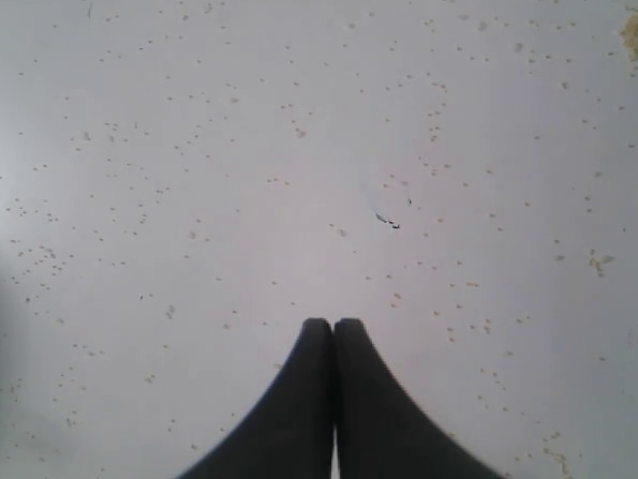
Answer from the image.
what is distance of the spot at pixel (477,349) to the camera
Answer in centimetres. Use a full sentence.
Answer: The camera sees the spot at pixel (477,349) at a depth of 27.6 centimetres.
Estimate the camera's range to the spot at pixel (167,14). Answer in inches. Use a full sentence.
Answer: From the lens, the spot at pixel (167,14) is about 13.8 inches away.
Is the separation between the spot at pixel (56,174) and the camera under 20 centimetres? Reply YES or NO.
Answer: NO
